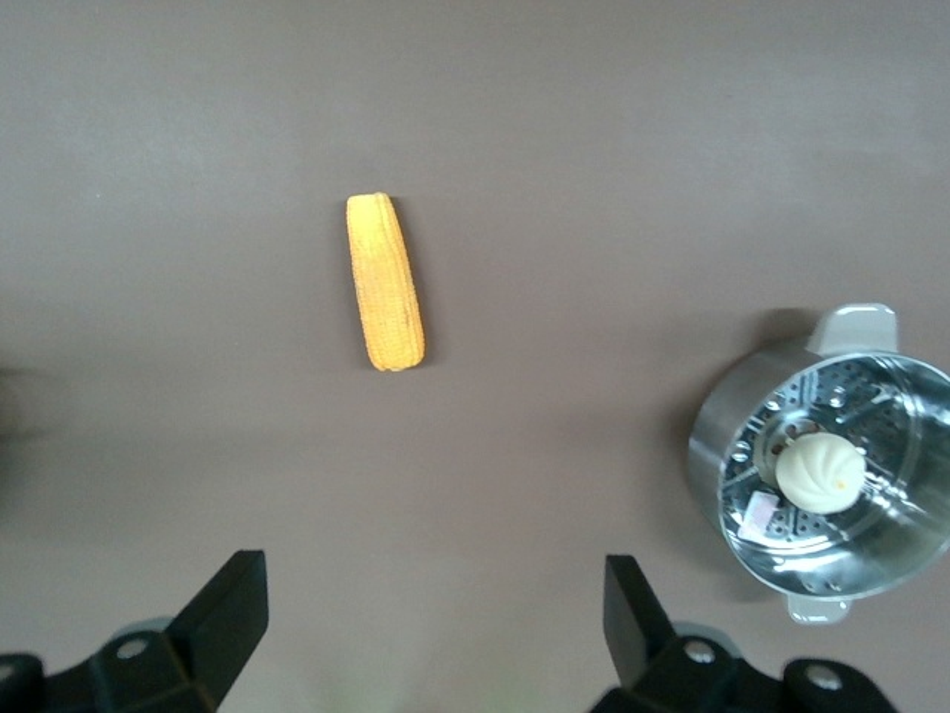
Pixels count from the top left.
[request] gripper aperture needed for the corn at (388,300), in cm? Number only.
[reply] 4.6
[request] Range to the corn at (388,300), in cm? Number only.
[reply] 48.6
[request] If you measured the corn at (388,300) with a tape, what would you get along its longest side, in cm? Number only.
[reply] 14.9
